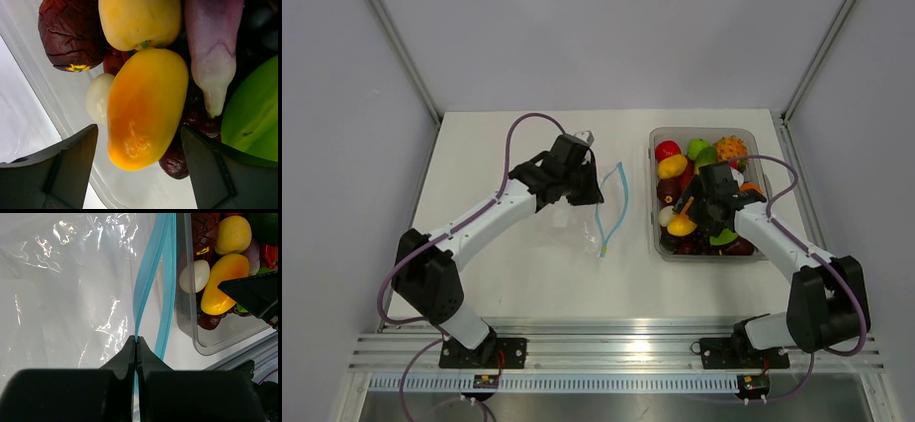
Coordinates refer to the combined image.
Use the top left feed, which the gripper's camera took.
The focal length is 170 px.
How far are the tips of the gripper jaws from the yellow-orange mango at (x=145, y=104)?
3.6 centimetres

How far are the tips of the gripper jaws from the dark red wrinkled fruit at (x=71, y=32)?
9.7 centimetres

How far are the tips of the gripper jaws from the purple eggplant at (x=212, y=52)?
8.3 centimetres

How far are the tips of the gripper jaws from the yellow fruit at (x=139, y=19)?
8.5 centimetres

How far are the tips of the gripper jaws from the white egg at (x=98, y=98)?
5.3 centimetres

